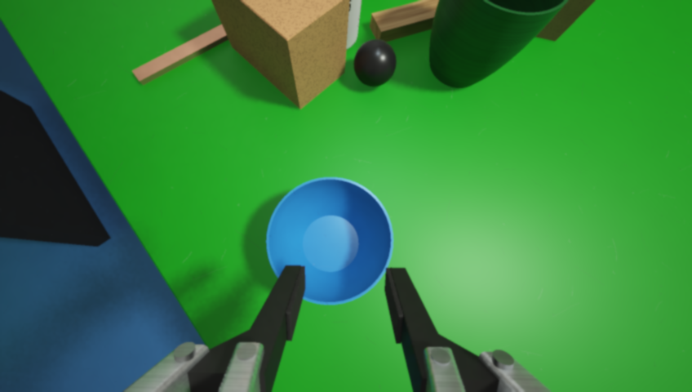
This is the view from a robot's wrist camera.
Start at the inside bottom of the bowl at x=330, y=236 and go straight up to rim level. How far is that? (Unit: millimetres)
44

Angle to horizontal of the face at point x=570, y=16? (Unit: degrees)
90

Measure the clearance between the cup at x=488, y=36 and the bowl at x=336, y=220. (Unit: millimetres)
152

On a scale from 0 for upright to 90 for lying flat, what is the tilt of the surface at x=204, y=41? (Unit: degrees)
89

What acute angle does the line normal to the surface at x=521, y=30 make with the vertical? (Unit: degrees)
89

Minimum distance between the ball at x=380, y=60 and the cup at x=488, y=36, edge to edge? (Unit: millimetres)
38

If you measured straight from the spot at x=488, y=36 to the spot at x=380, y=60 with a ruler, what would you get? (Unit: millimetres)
88

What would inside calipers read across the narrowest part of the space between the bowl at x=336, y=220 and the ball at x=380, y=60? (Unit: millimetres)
116

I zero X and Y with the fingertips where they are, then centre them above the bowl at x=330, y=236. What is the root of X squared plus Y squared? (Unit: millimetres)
27

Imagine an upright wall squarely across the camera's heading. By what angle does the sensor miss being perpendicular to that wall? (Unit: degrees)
16

